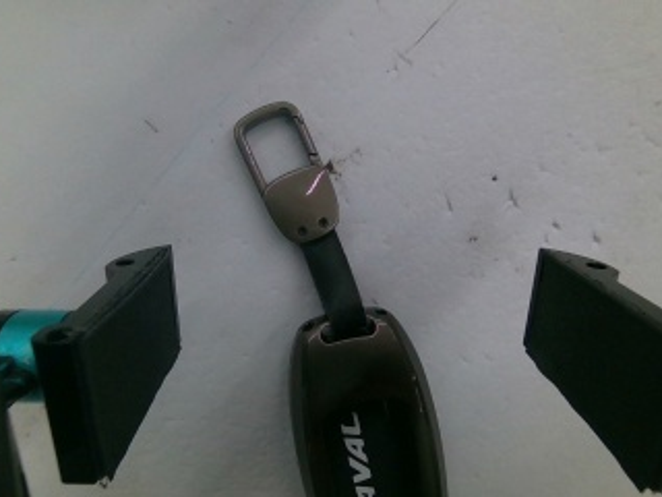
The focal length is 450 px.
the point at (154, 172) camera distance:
5.4 inches.
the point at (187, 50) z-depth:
5.4 inches.
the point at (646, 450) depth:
2.8 inches.
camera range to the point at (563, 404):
5.9 inches.
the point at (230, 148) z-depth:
5.5 inches.
